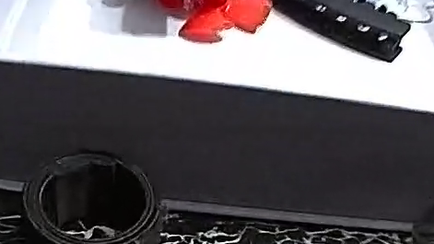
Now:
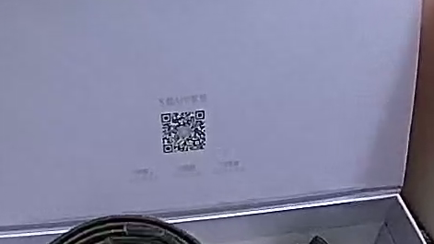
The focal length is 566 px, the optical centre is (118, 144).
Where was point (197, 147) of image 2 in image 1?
out of view
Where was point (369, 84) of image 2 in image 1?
out of view
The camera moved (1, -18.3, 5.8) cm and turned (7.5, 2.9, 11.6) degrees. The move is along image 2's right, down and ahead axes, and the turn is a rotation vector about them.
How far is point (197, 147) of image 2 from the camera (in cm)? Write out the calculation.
Same point in image 1: out of view, so can't triangulate
Estimated depth ≈ 24.7 cm
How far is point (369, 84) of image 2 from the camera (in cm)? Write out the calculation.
Same point in image 1: out of view, so can't triangulate
Estimated depth ≈ 23.6 cm
